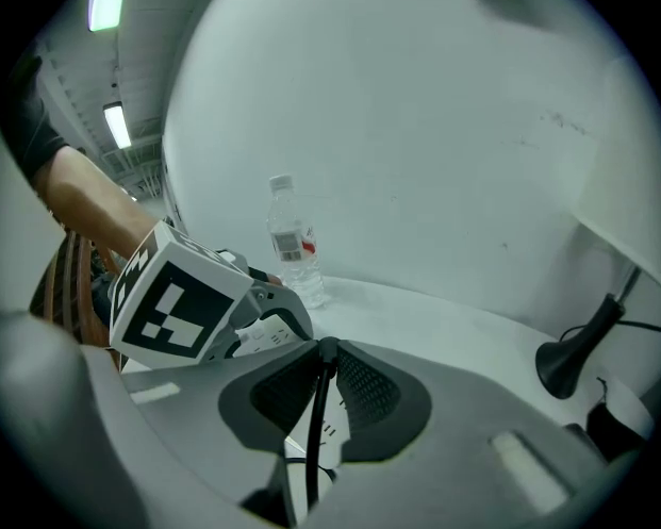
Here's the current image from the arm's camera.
The camera is separated from point (207,263) by 7.6 centimeters.
The camera is separated from point (254,274) by 16.1 centimeters.
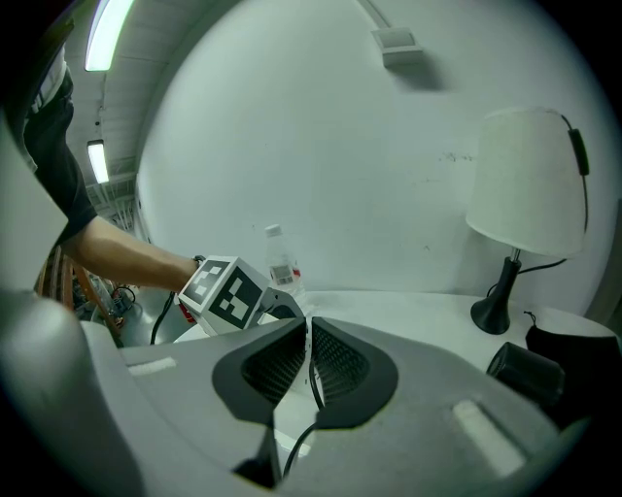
The camera is separated from point (342,195) by 31.9 centimeters.
The camera is separated from point (284,305) by 23.0 centimeters.
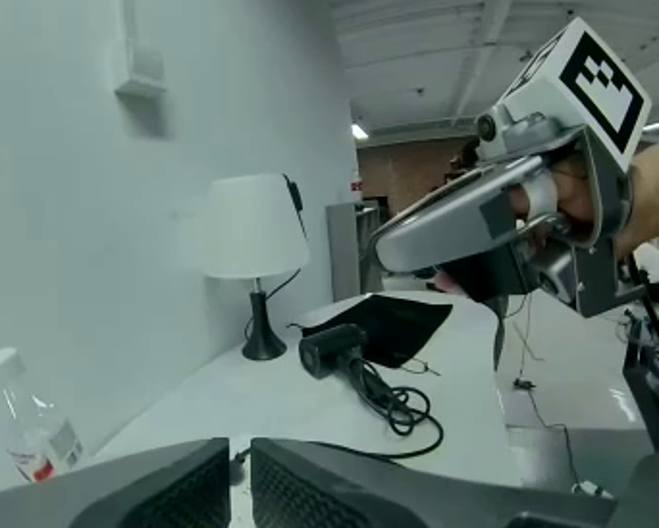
The camera is separated from the hair dryer located at (336,351) by 49.0 centimeters.
The camera is separated from point (201,268) by 54.0 centimeters.
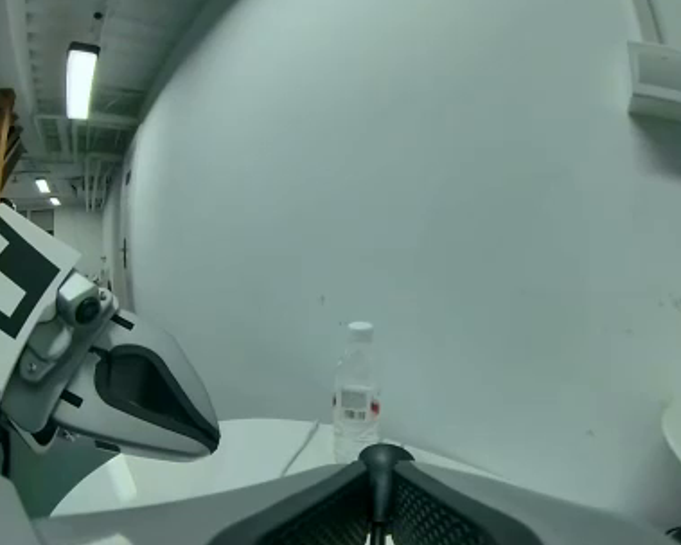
The camera is separated from point (538,258) by 28.5 centimeters.
The camera is separated from point (362,227) by 47.2 centimeters.
